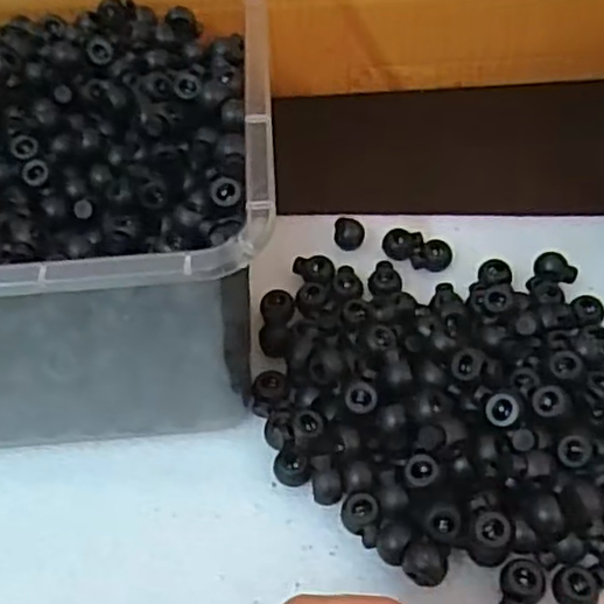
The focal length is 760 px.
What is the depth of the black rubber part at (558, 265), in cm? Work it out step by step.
Opposite edges: (534, 261), (577, 274)
Actual span ≈ 2.4 cm
Span in the image = √((577 - 534)² + (274 - 261)²) = 45 px
Depth = focal length × actual span / span in the image = 760 × 2.4 / 45 = 40.5 cm
